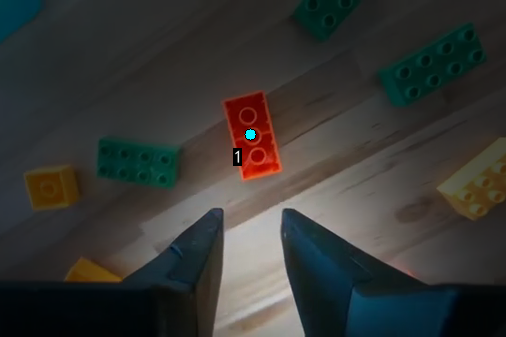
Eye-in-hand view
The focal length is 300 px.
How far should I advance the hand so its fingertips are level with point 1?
~5.3 inches

